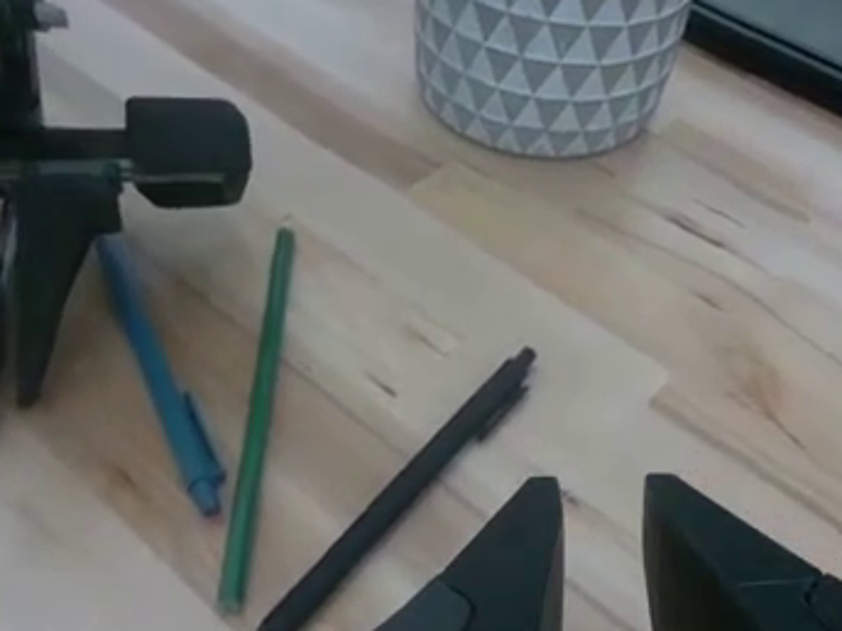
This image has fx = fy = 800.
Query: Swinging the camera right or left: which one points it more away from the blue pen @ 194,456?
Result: right
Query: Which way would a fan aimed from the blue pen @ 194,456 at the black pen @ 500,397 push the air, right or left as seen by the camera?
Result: right
